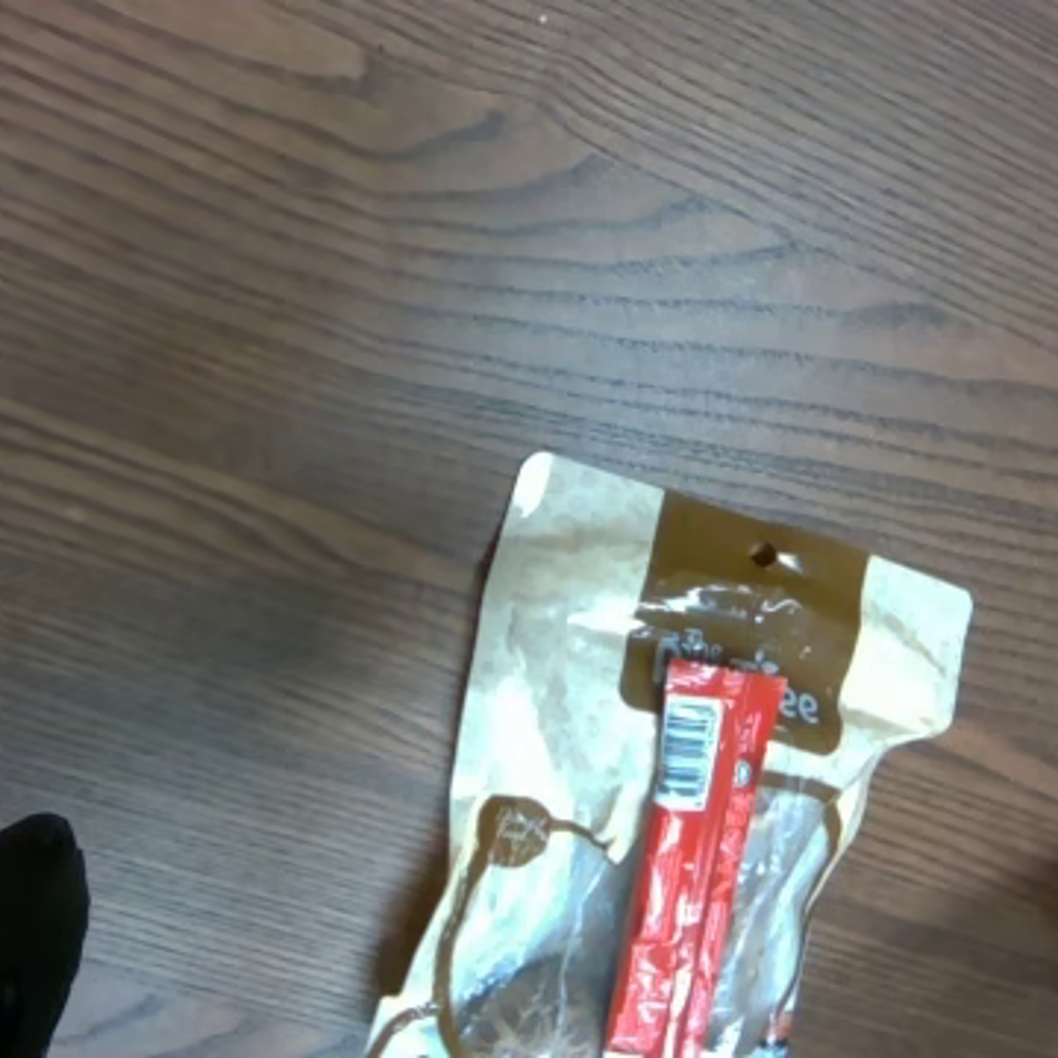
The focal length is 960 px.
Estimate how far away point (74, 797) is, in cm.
27.7
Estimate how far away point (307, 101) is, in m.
0.26
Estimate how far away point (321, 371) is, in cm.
26.7
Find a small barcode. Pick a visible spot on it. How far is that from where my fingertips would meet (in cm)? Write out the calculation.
Where the fingertips would meet: pixel (562, 869), depth ≈ 9.5 cm
Small barcode: pixel (689, 739), depth ≈ 26.4 cm
Forward = object depth - fingertip depth = 26.4 - 9.5 = 16.9 cm
Right of the fingertips ≈ 3.3 cm
Down from the fingertips ≈ 2.4 cm
Straight-line distance = sqrt(forward^2 + right^2 + down^2) = sqrt(16.9^2 + 3.3^2 + 2.4^2) = 17.4 cm
